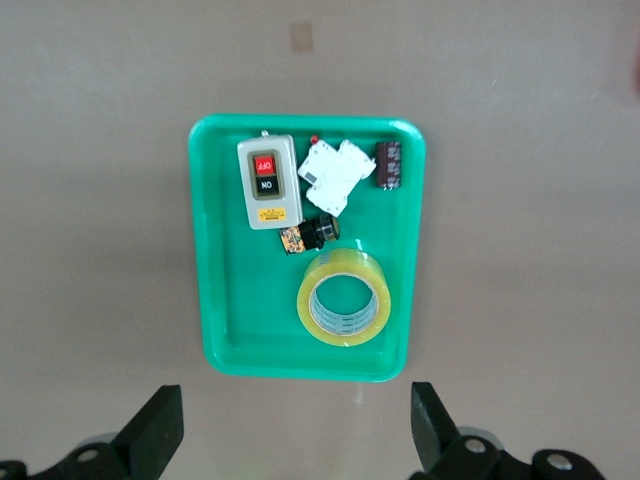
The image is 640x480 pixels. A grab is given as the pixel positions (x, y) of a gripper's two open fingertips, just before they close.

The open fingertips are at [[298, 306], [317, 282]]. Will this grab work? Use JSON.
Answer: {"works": false, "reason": "finger_hits_object"}

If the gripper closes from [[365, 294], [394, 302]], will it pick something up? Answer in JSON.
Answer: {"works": true}

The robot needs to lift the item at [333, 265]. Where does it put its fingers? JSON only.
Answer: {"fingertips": [[291, 294], [324, 294]]}

